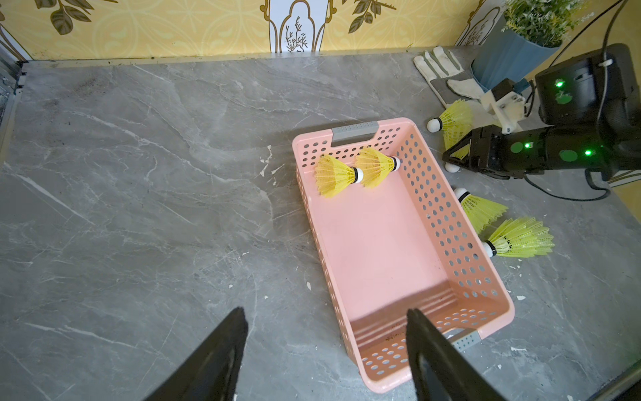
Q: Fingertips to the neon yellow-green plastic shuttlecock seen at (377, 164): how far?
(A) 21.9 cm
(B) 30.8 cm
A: (B) 30.8 cm
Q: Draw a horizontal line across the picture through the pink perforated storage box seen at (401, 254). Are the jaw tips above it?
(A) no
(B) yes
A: (A) no
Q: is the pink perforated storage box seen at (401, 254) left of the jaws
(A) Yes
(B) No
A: (B) No
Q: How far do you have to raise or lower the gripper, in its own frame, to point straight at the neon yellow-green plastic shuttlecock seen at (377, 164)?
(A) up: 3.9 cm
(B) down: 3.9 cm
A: (B) down: 3.9 cm
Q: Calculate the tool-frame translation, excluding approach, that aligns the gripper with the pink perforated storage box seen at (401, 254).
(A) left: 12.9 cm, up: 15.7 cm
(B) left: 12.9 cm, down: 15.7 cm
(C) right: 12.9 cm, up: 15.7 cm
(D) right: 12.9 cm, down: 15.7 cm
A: (D) right: 12.9 cm, down: 15.7 cm
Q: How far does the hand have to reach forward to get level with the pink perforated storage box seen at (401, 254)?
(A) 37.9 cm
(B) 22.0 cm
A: (B) 22.0 cm
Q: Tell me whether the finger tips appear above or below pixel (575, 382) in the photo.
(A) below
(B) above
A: (B) above
